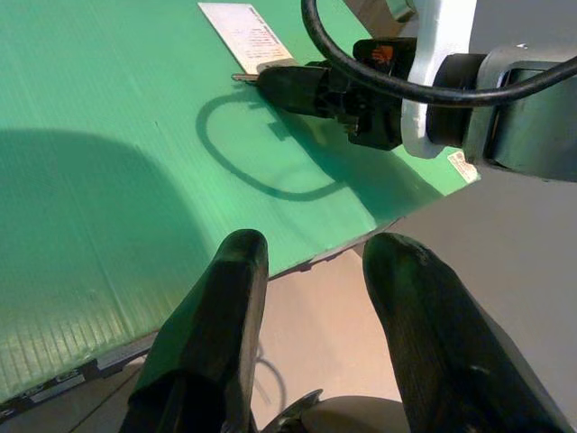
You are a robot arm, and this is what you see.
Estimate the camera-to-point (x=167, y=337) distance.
6 cm
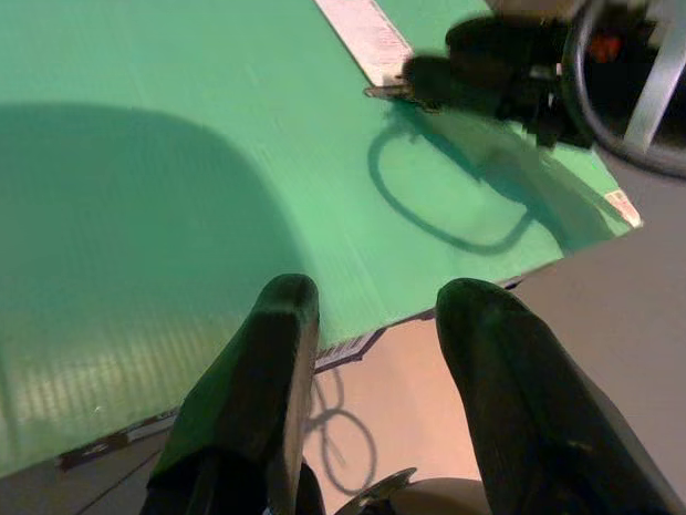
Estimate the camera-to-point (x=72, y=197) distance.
15 cm
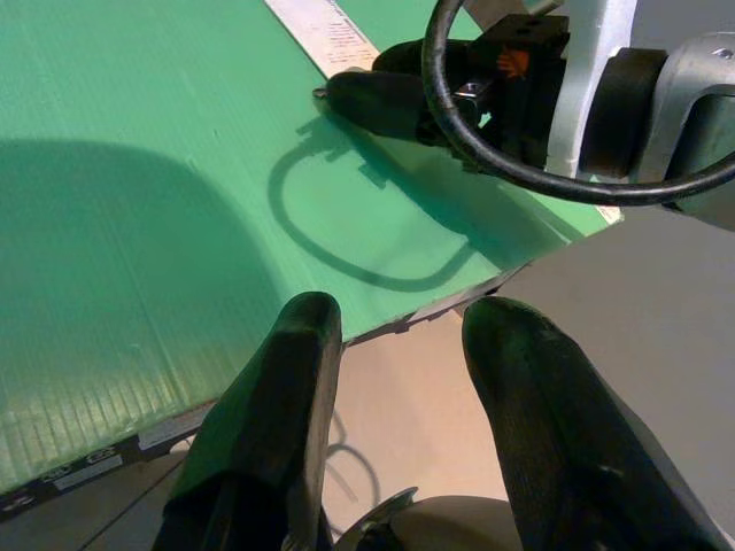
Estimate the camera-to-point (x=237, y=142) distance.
19 cm
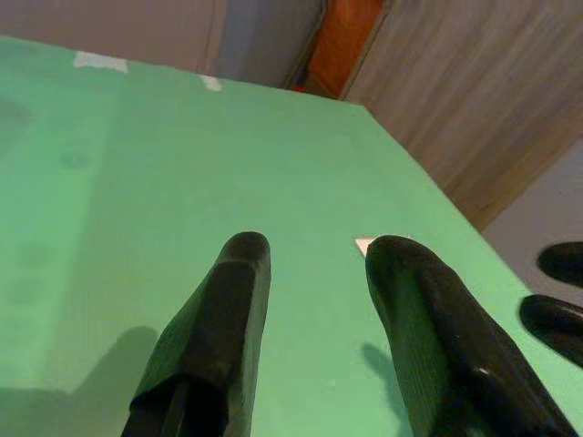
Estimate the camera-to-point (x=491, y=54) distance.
70 cm
